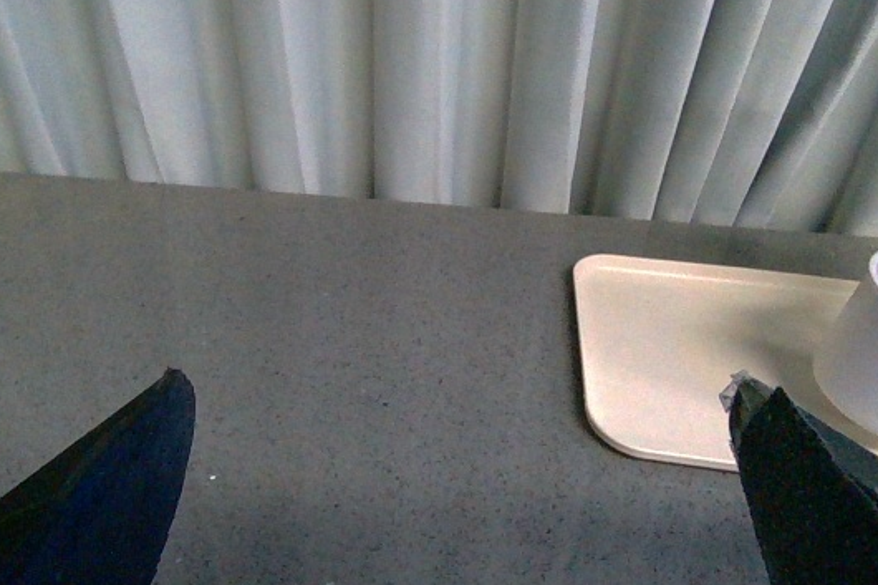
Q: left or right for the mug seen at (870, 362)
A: Right for the mug seen at (870, 362).
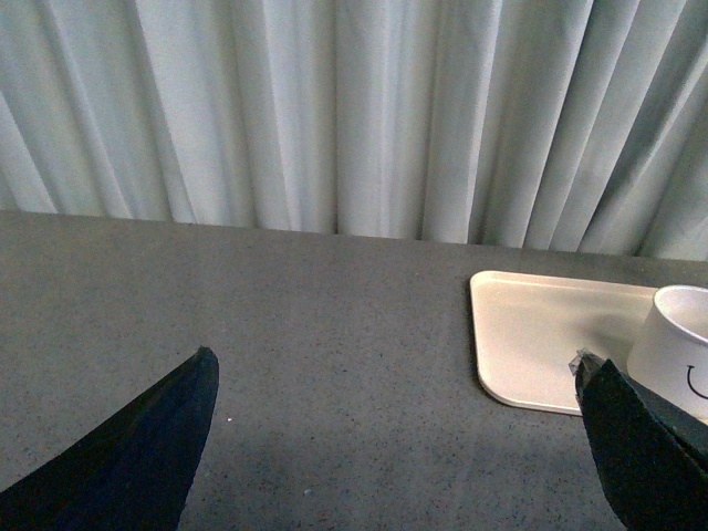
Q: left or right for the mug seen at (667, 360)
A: Right for the mug seen at (667, 360).
